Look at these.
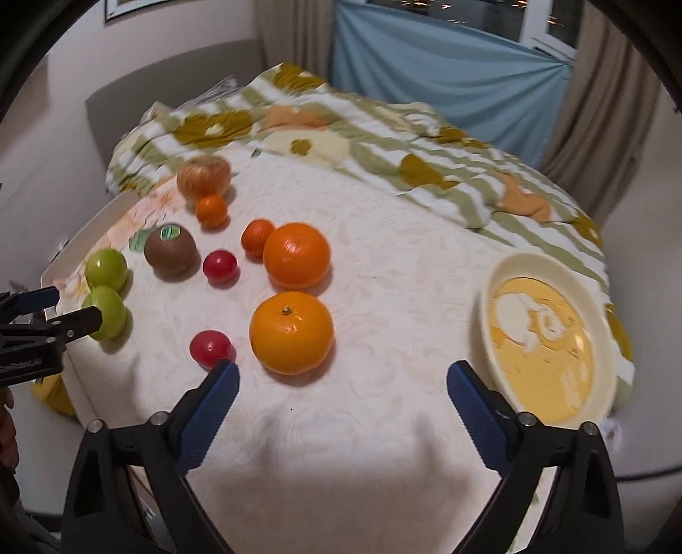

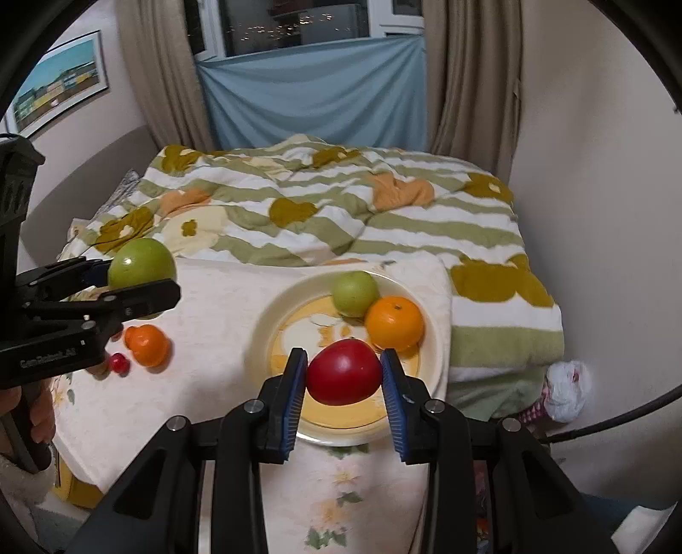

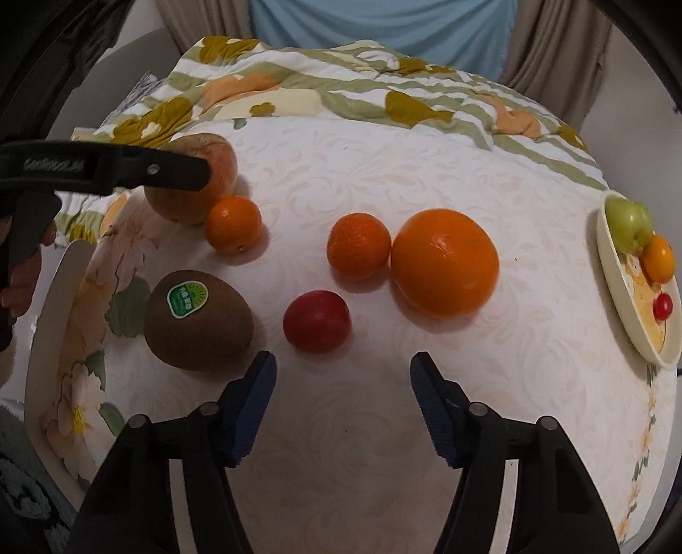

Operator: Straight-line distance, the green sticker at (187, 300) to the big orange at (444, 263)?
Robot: About 4.6in, straight-line.
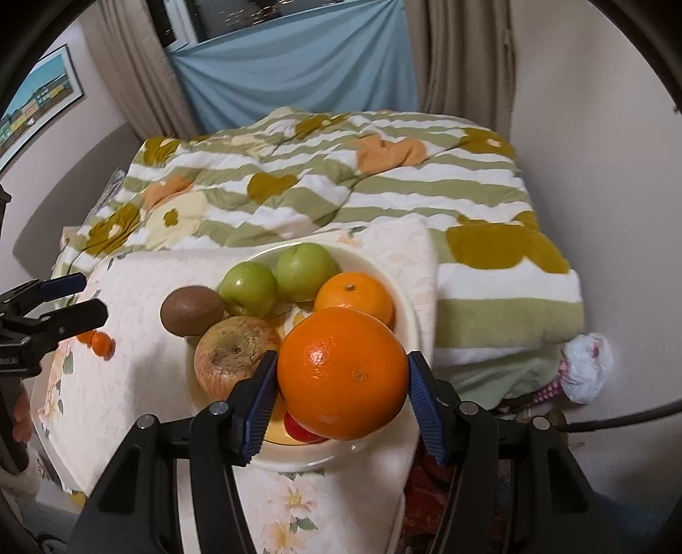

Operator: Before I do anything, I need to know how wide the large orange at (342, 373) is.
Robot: Around 2.1in across.
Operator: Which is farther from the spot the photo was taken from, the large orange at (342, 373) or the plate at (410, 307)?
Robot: My answer is the plate.
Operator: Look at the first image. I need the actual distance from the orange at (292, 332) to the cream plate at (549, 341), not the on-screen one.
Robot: The distance is about 9.7in.
